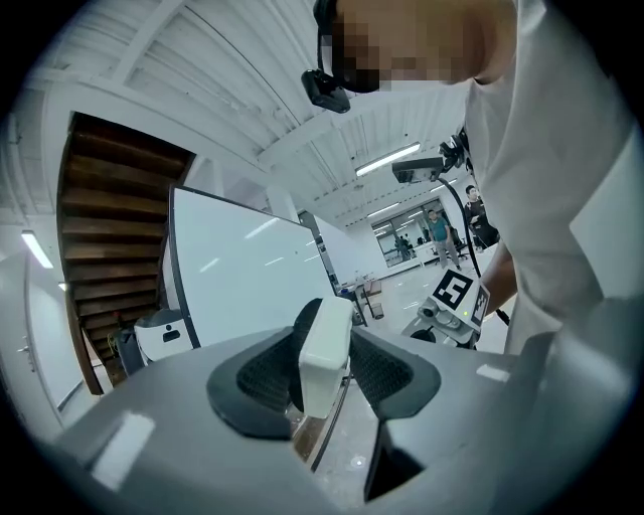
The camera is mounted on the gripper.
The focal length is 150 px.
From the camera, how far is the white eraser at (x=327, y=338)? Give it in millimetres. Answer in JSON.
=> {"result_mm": 82}
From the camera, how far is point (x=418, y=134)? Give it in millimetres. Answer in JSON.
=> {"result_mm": 2261}
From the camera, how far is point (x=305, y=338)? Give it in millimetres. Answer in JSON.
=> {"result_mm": 81}
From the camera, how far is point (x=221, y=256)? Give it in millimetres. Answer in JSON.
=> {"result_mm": 543}
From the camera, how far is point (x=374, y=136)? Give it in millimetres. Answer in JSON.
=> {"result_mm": 2131}
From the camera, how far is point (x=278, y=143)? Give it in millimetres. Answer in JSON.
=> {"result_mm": 1459}
